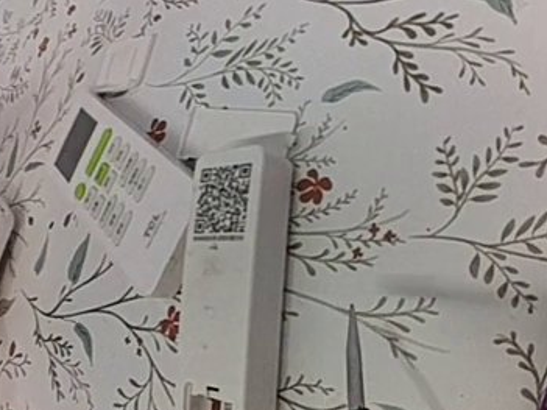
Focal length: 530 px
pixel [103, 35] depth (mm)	328
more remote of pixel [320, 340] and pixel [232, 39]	pixel [232, 39]
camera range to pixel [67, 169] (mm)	282
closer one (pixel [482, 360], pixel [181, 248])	pixel [482, 360]
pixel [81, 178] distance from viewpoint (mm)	270
